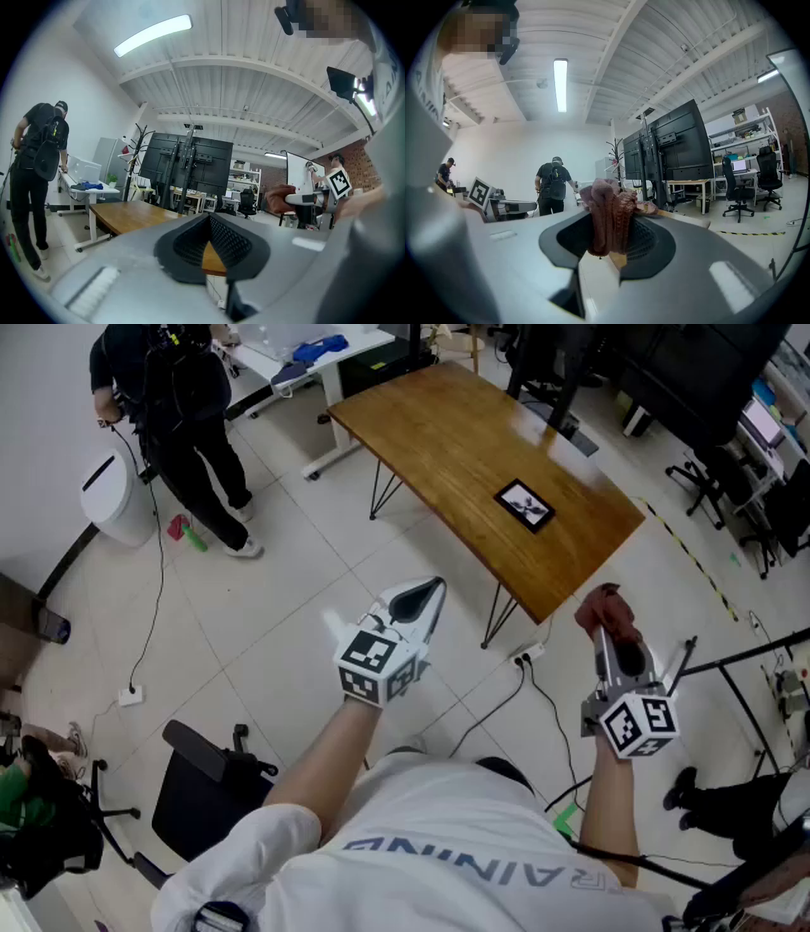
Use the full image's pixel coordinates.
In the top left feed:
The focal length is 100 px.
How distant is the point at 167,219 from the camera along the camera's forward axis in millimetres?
705

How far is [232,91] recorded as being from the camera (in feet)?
5.161

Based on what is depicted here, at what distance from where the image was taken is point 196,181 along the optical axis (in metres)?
1.093

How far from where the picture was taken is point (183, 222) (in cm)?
8.3

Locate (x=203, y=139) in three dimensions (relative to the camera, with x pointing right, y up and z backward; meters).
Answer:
(-0.018, 0.333, -1.248)

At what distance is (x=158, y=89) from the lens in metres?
1.754

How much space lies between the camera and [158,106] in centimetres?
232.2

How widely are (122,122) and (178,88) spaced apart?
1527mm

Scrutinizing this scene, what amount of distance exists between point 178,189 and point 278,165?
4188mm

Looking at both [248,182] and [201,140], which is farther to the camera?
[248,182]

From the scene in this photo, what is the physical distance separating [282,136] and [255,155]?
56.72 inches

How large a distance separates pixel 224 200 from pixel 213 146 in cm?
221.9

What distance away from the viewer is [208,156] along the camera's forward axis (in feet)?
3.529

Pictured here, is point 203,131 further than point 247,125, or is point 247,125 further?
point 203,131

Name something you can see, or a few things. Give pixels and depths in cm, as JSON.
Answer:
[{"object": "tabletop", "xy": [127, 216], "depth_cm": 53.4}]

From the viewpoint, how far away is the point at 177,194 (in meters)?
2.533

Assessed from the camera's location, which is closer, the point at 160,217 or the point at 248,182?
the point at 160,217

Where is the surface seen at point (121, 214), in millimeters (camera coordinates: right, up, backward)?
(-601, -363, -510)
